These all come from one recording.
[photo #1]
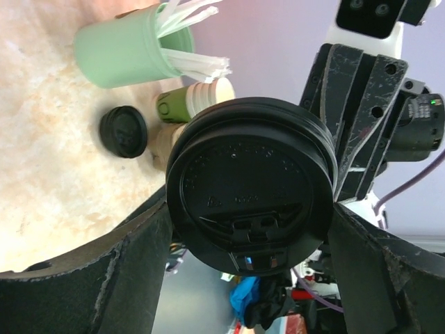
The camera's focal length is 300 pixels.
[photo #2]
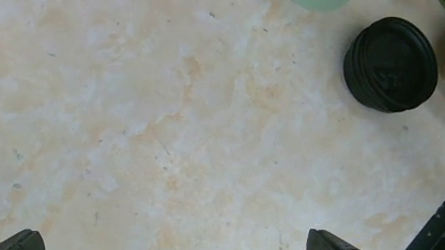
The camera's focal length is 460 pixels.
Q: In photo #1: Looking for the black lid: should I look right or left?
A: Left
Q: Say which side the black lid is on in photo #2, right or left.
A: Right
